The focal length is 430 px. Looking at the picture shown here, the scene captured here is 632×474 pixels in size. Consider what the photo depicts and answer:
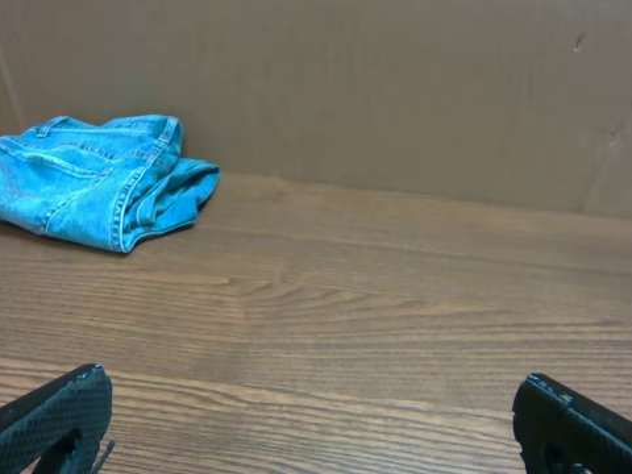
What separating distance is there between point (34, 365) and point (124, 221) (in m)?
0.157

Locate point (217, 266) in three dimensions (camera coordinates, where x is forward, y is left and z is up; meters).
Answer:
(0.416, 0.095, -0.029)

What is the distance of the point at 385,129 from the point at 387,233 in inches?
6.09

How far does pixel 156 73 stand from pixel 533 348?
532mm

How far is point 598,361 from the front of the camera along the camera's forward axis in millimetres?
356

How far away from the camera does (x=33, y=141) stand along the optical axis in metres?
0.505

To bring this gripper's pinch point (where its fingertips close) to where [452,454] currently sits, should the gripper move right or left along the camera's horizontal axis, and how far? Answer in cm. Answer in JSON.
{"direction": "right", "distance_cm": 8.7}

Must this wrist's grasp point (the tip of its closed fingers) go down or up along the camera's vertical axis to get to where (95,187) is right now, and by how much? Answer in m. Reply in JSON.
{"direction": "up", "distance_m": 0.085}

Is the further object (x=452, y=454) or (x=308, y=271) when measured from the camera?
(x=308, y=271)

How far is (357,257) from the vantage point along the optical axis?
0.457 meters

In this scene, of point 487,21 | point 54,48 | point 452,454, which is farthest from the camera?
point 54,48

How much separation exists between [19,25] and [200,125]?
0.247 metres

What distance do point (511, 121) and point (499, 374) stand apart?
36.2 cm

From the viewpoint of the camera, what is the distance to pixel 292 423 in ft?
0.906

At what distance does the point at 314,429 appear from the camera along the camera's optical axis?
274mm

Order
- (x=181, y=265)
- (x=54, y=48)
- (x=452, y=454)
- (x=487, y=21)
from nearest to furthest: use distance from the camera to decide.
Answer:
(x=452, y=454)
(x=181, y=265)
(x=487, y=21)
(x=54, y=48)

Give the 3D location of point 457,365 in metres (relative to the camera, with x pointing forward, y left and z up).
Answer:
(0.336, -0.112, -0.101)

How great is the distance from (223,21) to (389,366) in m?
0.438

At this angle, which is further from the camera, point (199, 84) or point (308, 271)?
point (199, 84)

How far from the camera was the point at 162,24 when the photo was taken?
518mm

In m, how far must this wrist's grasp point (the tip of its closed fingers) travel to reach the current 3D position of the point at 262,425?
0.200

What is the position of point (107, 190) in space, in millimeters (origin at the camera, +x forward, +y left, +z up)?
(428, 209, 47)

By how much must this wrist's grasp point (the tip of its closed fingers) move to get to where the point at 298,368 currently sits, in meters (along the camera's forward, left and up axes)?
(0.221, 0.012, -0.063)

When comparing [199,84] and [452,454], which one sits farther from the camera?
[199,84]

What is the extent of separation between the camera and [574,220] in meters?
0.595

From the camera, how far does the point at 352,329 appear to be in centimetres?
35.9

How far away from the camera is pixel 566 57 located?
516 millimetres
